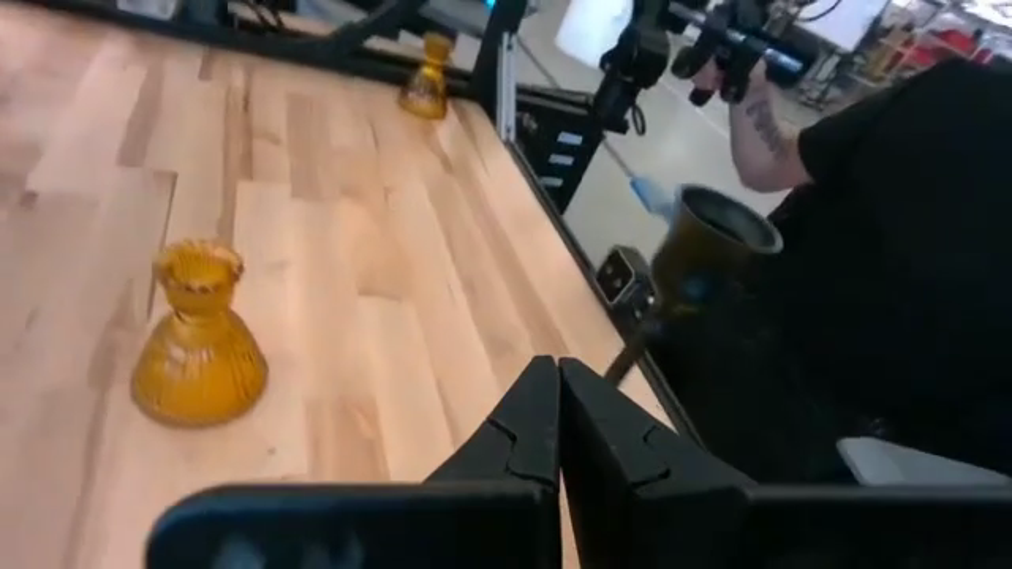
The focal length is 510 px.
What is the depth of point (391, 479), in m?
0.267
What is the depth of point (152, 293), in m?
0.291
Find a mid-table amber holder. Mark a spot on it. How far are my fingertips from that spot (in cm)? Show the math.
Where the fingertips would meet: at (558, 378), depth: about 11.0 cm
Mid-table amber holder: at (198, 339), depth: about 25.3 cm
Forward = object depth - fingertip depth = 25.3 - 11.0 = 14.3 cm
Right of the fingertips: about -16.6 cm
Down from the fingertips: about 0.6 cm
Straight-line distance = sqrt(forward^2 + right^2 + down^2) = sqrt(14.3^2 + (-16.6)^2 + 0.6^2) = 21.9 cm
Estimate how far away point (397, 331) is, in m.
0.334
